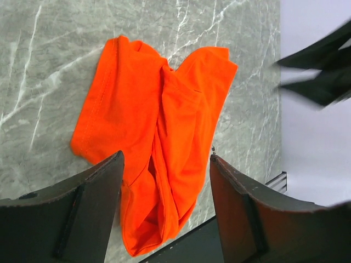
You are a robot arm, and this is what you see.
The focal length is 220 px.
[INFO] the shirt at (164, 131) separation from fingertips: 13.1 centimeters
